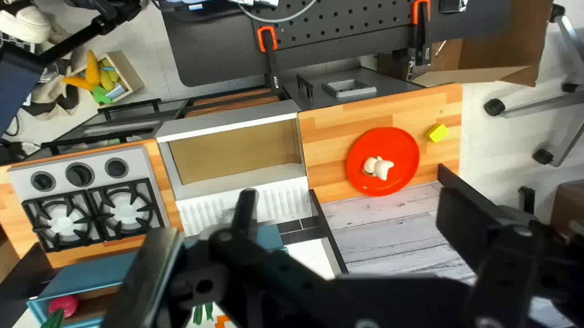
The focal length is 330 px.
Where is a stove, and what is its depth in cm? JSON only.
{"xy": [90, 195], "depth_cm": 77.0}
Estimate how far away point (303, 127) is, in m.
0.766
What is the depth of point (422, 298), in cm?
9.0
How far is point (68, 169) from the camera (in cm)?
74.2
